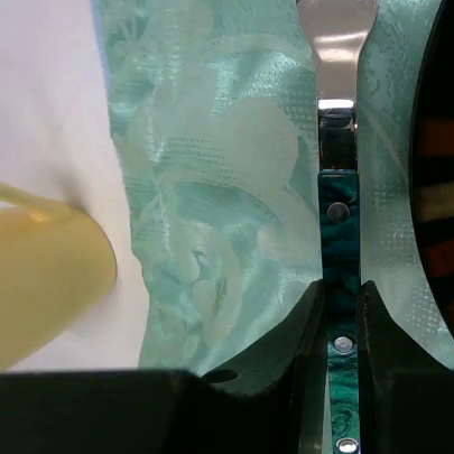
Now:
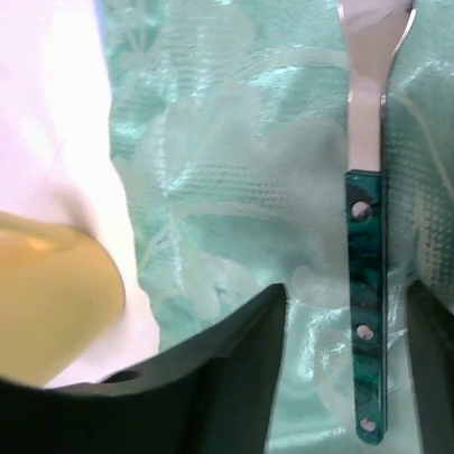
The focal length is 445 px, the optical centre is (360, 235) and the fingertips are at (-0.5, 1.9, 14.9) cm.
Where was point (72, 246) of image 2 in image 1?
[68, 218]
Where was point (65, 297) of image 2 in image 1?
[63, 263]
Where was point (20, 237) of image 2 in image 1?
[23, 210]
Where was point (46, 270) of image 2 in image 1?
[46, 240]
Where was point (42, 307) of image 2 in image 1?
[42, 272]
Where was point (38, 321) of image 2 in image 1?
[39, 284]
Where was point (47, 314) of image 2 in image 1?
[47, 278]
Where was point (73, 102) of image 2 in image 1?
[72, 87]
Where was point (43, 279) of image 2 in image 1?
[43, 247]
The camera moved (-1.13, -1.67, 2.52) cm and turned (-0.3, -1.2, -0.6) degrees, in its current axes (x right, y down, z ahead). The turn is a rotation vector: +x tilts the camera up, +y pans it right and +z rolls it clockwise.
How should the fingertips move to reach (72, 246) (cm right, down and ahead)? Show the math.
Same point in image 1: (68, 218)
Lens distortion: small
With the camera's turn undone = (68, 218) rotated by (0.3, 1.2, 0.6) degrees = (81, 213)
Shift in y = 213 - 246 = -33 px
Pixels from centre = 213 - 235 = -22 px
Depth = (focal length × move down - pixels from centre × move ahead) / shift = (445 × (-1.67) - (-22) × 2.52) / (-33) = (-743.15 - (-55.44)) / (-33) = -687.71 / (-33) = 20.8 cm
Right of the camera ≈ -13.7 cm
Down from the camera ≈ 0.5 cm
From the fingertips = (right, down, depth) - fingertips = (-13.7, 0.5, 20.8) - (-0.5, 1.9, 14.9) = (-13.2, -1.4, 5.9) cm
Between the fingers? no
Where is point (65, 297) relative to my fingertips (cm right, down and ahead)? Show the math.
Same point in image 1: (63, 263)
Lens distortion: small
With the camera's turn undone = (63, 263) rotated by (0.3, 1.2, 0.6) degrees = (76, 257)
Shift in y = 257 - 297 = -40 px
Pixels from centre = 257 - 235 = 22 px
Depth = (focal length × move down - pixels from centre × move ahead) / shift = (445 × (-1.67) - 22 × 2.52) / (-40) = (-743.15 - 55.44) / (-40) = -798.59 / (-40) = 20.0 cm
Right of the camera ≈ -13.5 cm
Down from the camera ≈ 2.8 cm
From the fingertips = (right, down, depth) - fingertips = (-13.5, 2.8, 20.0) - (-0.5, 1.9, 14.9) = (-13.0, 0.9, 5.1) cm
Between the fingers? no
